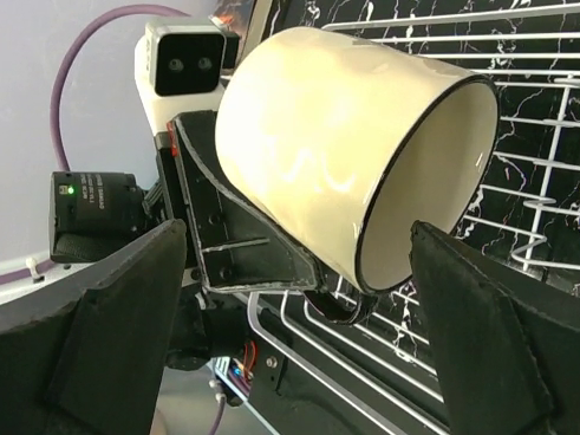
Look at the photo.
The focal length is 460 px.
How much is the width of the cream mug @ (354, 138), in mm? No need to be exact. Leave out the unit. 112
Checking: how far is the cream mug @ (354, 138) from my camera right now, in mm? No need to be exact. Leave out the unit. 145
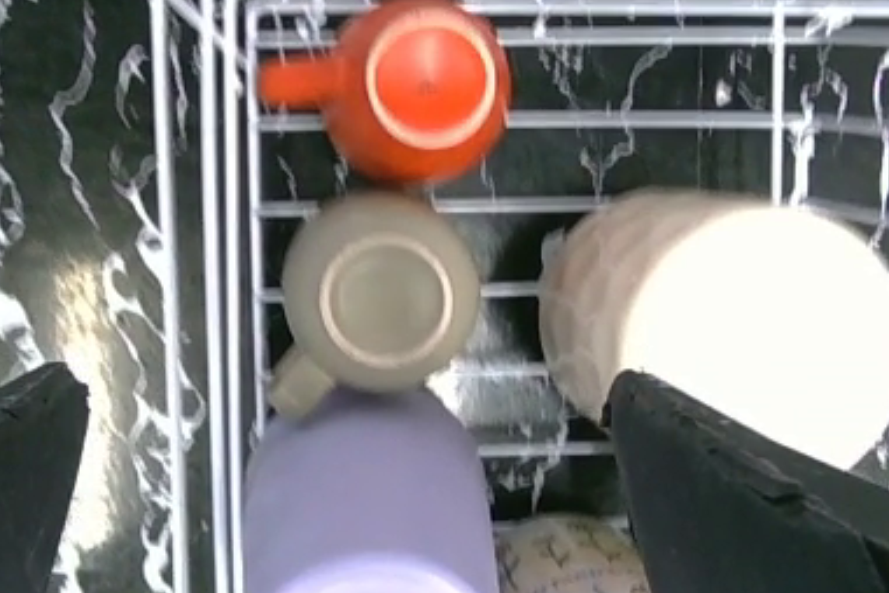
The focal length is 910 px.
How much is the width of the orange cup @ (409, 89), in mm? No need to be exact. Leave out the unit. 59
Checking: how far is the cream mug @ (761, 307) from my camera right now, in mm? No need to be exact. Leave out the unit. 245
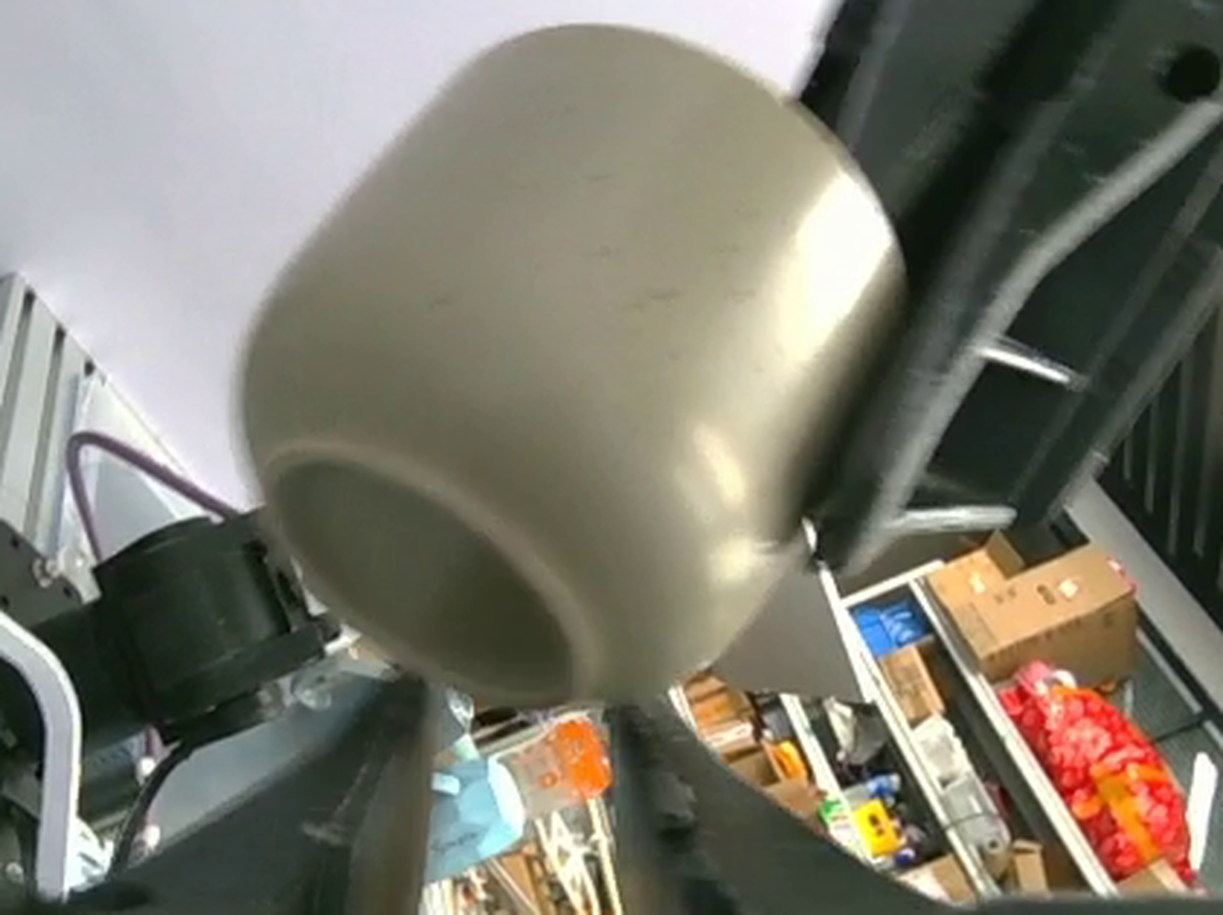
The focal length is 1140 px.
How much is the width of the small grey-brown cup @ (556, 370), in mm? No need to be exact. Leave out the unit. 57
Checking: how far is the small grey-brown cup @ (556, 370) from my camera right now, in mm? No need to be exact. Leave out the unit. 100
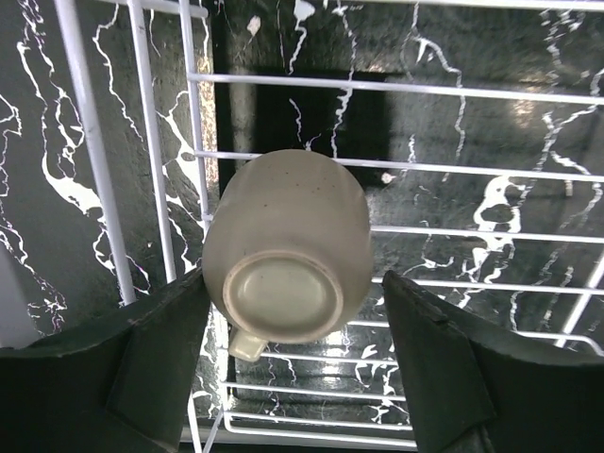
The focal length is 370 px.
Checking: how far is the cream mug @ (288, 257) from my camera right now, in mm? No need to be exact. Leave out the unit. 105
